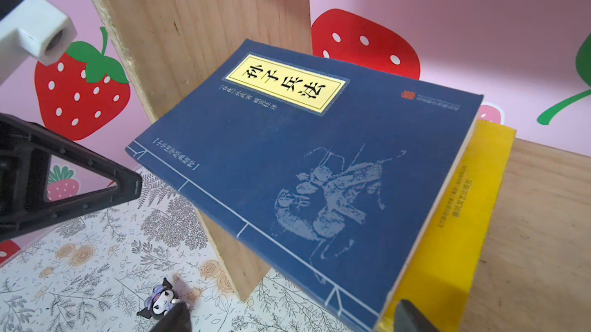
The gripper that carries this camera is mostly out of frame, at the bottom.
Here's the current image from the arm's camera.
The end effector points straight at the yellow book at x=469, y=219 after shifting three inches to the right and zero inches up.
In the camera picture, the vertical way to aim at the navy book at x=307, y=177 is up.
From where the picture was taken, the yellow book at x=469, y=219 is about five inches away.
